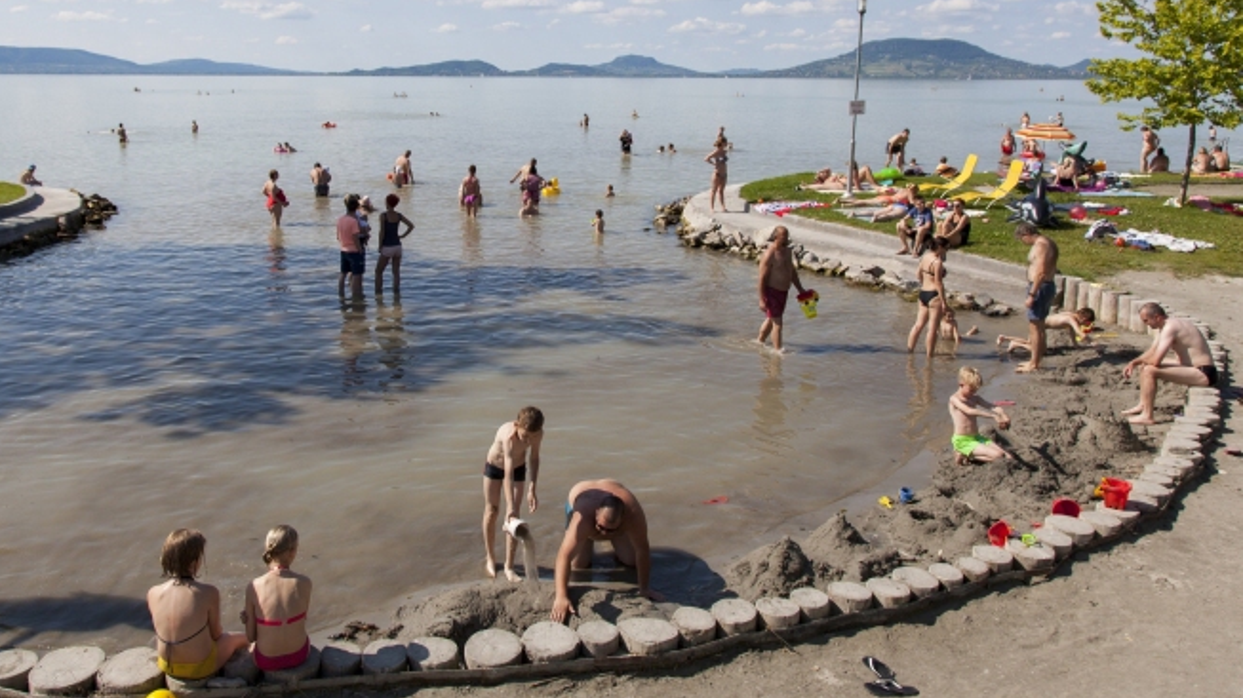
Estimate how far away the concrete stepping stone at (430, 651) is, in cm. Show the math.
Endpoints: (406, 655), (459, 651)
Physical size ≈ 31.2 cm
Size in the image = √((459 - 406)² + (655 - 651)²) = 53 px
Focal length ≈ 920 px
Distance from the camera = focal length × physical size / size in the image = 920 × 31.2 / 53 = 541.6 cm
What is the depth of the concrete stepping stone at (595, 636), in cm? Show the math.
Endpoints: (576, 634), (619, 634)
Physical size ≈ 25.9 cm
Size in the image = 619 - 576 = 43 px
Distance from the camera = focal length × physical size / size in the image = 920 × 25.9 / 43 = 554.1 cm
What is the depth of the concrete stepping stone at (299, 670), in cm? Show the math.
Endpoints: (264, 681), (319, 648)
Physical size ≈ 36.7 cm
Size in the image = √((319 - 264)² + (681 - 648)²) = 64 px
Distance from the camera = focal length × physical size / size in the image = 920 × 36.7 / 64 = 527.6 cm
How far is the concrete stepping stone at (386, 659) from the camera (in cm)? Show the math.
Endpoints: (360, 657), (407, 657)
Physical size ≈ 27.6 cm
Size in the image = 407 - 360 = 47 px
Distance from the camera = focal length × physical size / size in the image = 920 × 27.6 / 47 = 540.3 cm
